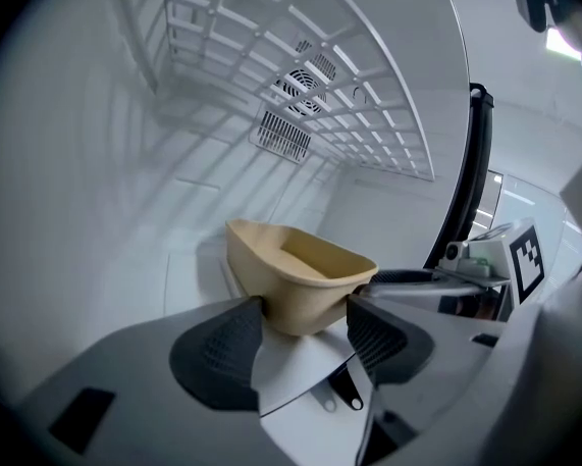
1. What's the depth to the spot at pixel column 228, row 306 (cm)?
approx. 7.6 centimetres
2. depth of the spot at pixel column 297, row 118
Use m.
approx. 0.181 metres
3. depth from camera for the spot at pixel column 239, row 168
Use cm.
approx. 19.8 centimetres
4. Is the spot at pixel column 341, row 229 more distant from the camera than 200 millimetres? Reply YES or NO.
YES
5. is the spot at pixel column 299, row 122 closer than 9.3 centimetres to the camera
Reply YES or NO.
NO
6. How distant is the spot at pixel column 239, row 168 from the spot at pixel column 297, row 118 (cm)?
approx. 10.7 centimetres
